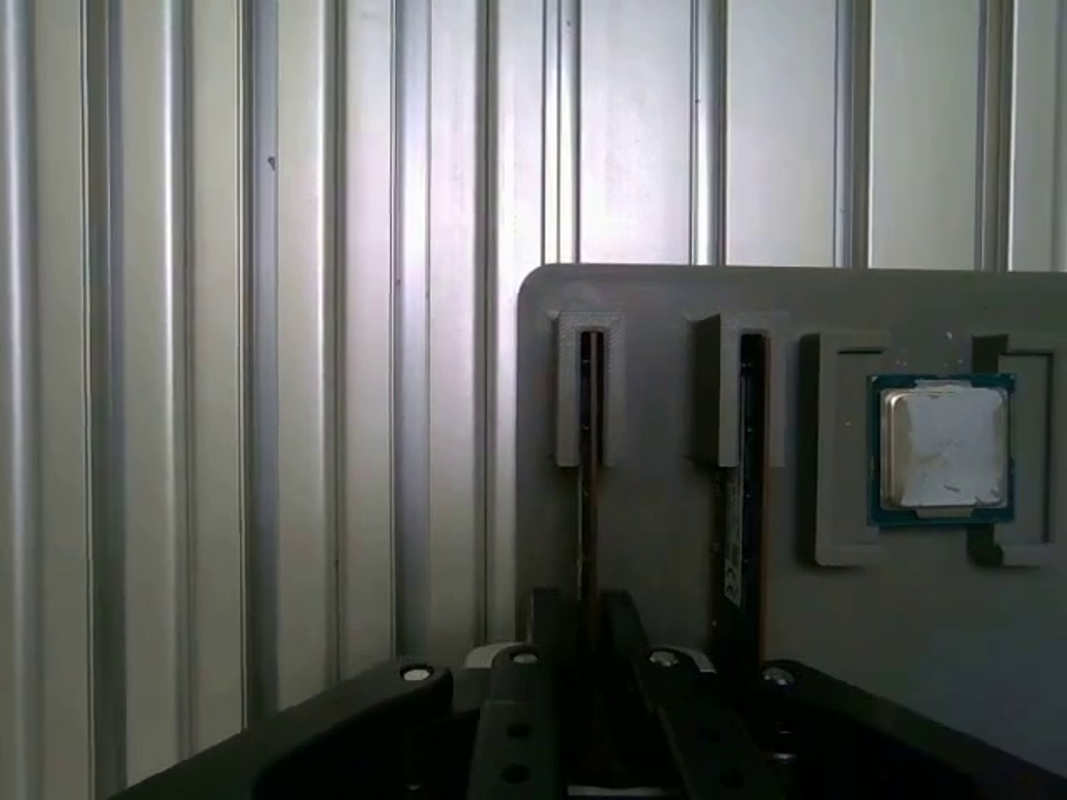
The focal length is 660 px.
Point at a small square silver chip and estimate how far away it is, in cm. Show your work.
Location: (942, 449)
Opposite edges: (944, 380), (944, 514)
Span in the image = 514 - 380 = 134 px
Actual span: about 3.3 cm
Depth = focal length * actual span / span in the image = 660 * 3.3 / 134 = 16.3 cm
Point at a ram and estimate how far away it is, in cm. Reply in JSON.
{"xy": [587, 482], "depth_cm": 15.1}
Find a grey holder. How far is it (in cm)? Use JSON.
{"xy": [669, 500], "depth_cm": 16.7}
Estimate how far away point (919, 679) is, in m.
0.171
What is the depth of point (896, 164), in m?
0.175
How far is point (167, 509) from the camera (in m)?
0.172
